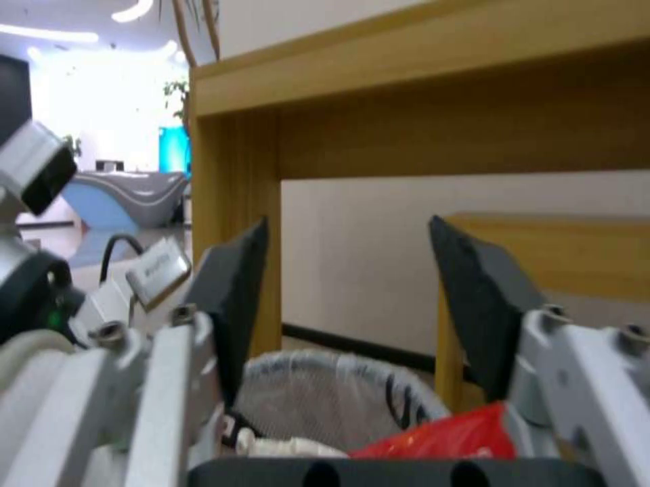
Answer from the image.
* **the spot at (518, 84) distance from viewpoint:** 28.0 inches
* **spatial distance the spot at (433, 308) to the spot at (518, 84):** 26.3 inches
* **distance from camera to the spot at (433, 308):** 47.7 inches
